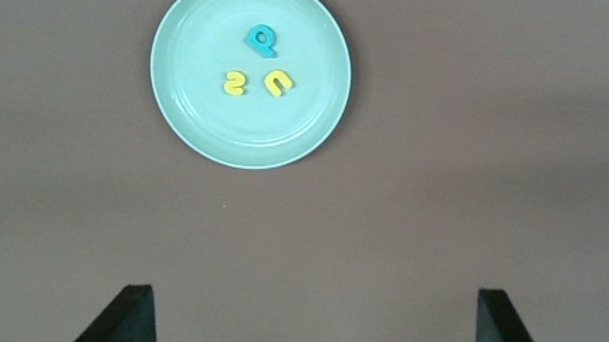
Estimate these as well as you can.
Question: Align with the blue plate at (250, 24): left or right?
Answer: Left.

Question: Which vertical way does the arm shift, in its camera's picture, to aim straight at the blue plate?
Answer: Up.

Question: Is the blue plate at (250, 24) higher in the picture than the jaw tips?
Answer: Yes.

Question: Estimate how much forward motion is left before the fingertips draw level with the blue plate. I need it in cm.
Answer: About 40.2 cm.

